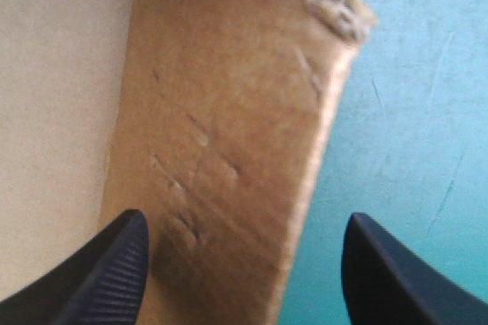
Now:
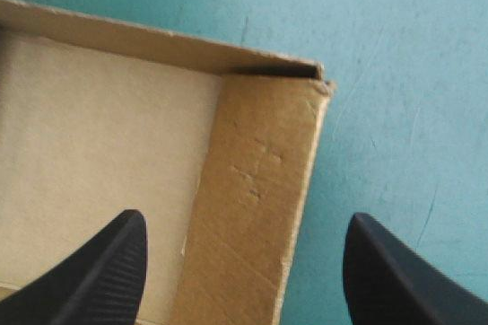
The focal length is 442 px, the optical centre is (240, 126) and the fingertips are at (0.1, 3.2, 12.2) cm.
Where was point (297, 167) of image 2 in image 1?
[272, 207]
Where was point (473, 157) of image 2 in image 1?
out of view
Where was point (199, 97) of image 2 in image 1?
[91, 8]
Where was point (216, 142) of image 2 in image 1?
[128, 100]
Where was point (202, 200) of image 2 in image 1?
[110, 195]
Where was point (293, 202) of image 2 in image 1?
[262, 282]
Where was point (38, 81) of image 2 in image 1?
out of view
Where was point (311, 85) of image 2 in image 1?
[313, 12]
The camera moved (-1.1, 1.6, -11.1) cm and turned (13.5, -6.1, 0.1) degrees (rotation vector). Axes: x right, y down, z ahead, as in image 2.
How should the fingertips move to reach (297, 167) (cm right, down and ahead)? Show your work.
Match in image 1: (272, 207)
Lens distortion: small
With the camera's turn undone = (272, 207) rotated by (-13.5, 6.1, -0.1) degrees = (325, 324)
Parallax in y = 324 - 167 = 157 px
Pixels from centre = 324 - 126 = 198 px
Depth = (focal length * move down - pixels from centre * move ahead) / parallax = (442 * 1.6 - 198 * (-11.1)) / 157 = (707.2 - (-2197.8)) / 157 = 2905 / 157 = 18.5 cm
Right of the camera = (x - centre x) * depth / focal length = (297 - 240) * 18.5 / 442 = 2.4 cm
Down from the camera = (y - centre y) * depth / focal length = (167 - 126) * 18.5 / 442 = 1.7 cm
From the fingertips = (right, down, depth) - fingertips = (2.4, 1.7, 18.5) - (0.1, 3.2, 12.2) = (2.3, -1.5, 6.3) cm
If I closed now, would that point be between the fingertips? no
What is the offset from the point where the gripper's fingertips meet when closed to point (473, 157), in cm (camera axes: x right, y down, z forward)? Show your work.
Match in image 1: out of view, so can't triangulate
Estimated depth: about 28.0 cm
Right of the camera: about 14.6 cm
Down from the camera: about 2.0 cm
From the fingertips = (right, down, depth) - fingertips = (14.6, 2.0, 28.0) - (0.1, 3.2, 12.2) = (14.5, -1.2, 15.8) cm
If I closed now, would that point be between the fingertips? no
